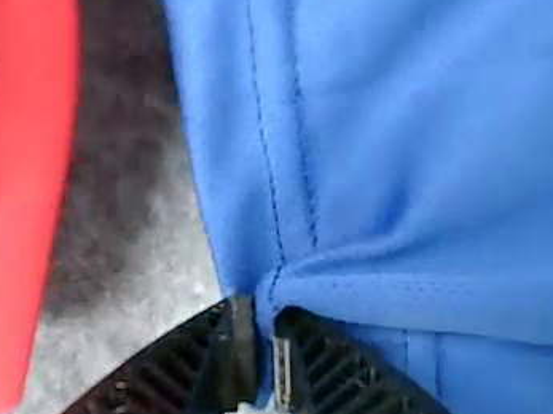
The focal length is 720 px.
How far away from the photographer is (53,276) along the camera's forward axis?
0.434 feet

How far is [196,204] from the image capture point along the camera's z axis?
12.8 cm

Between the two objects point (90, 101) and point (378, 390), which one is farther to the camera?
point (90, 101)

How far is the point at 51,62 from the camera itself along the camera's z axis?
0.088 metres

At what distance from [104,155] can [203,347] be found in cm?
3.8

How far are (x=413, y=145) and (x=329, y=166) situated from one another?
1.5 cm

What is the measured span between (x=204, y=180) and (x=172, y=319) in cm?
2.8

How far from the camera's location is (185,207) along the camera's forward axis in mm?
128

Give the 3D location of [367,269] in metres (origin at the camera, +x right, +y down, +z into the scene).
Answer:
(0.016, 0.011, 0.124)

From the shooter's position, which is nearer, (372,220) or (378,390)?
(378,390)

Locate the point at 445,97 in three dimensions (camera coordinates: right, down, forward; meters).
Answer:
(0.028, -0.018, 0.120)

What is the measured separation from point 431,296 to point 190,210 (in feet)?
0.145

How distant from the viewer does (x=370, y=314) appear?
125 mm

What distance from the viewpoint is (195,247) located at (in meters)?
0.129

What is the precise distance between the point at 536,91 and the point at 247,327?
62mm

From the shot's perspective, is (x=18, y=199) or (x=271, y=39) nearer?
(x=18, y=199)

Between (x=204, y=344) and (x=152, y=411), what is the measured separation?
0.021 meters

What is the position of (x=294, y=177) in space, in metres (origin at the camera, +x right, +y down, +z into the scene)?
(0.003, -0.005, 0.122)

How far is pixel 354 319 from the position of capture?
12.5cm

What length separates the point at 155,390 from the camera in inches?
3.97

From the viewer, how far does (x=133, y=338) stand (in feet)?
0.439
